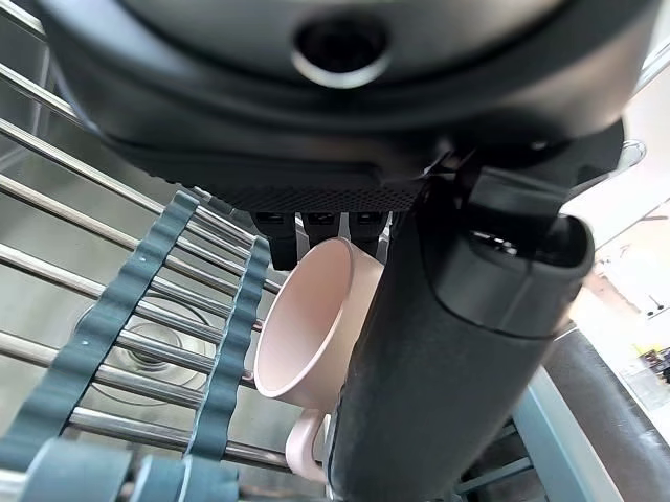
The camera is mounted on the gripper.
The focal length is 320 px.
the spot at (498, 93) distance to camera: 43 millimeters
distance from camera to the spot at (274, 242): 176 millimeters
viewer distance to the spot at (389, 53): 42 millimeters
